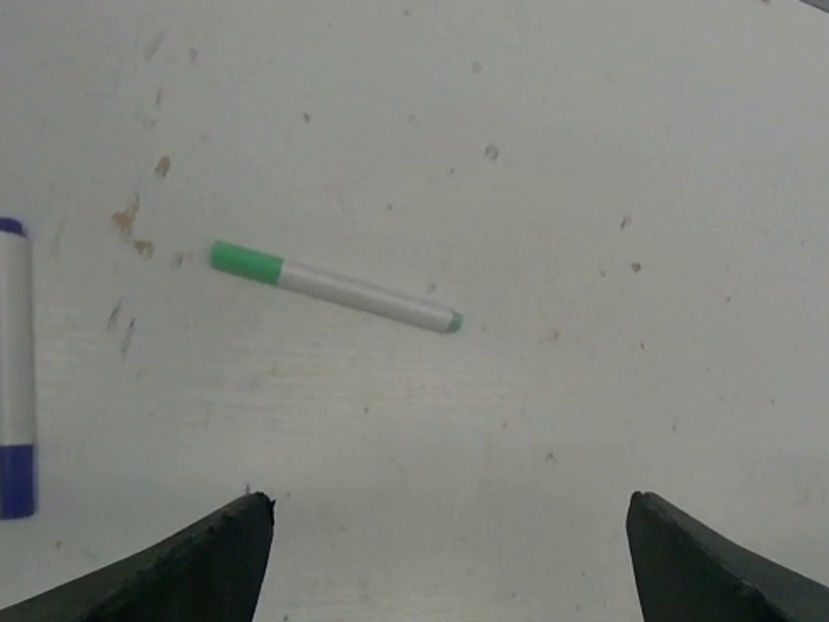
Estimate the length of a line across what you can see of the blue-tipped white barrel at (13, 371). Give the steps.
True size ≈ 12.2 cm
Edge pixels: (8, 217), (19, 516)
Apparent size = √((19 − 8)² + (516 − 217)²) = 299 px
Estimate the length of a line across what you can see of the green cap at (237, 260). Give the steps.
True size ≈ 3.1 cm
Edge pixels: (211, 252), (280, 273)
Apparent size = √((280 − 211)² + (273 − 252)²) = 72 px
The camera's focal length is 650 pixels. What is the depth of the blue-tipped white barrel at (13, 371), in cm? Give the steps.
Depth = focal length × true size / apparent size = 650 × 12.2 / 299 = 26.5 cm
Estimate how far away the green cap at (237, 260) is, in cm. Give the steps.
Depth = focal length × true size / apparent size = 650 × 3.1 / 72 = 28.0 cm
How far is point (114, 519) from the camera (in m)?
0.28
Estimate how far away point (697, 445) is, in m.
0.40
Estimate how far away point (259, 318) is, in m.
0.30
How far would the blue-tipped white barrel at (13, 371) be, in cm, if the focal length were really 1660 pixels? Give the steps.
Depth = focal length × true size / apparent size = 1660 × 12.2 / 299 = 67.7 cm
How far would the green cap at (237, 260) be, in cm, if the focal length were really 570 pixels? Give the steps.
Depth = focal length × true size / apparent size = 570 × 3.1 / 72 = 24.5 cm
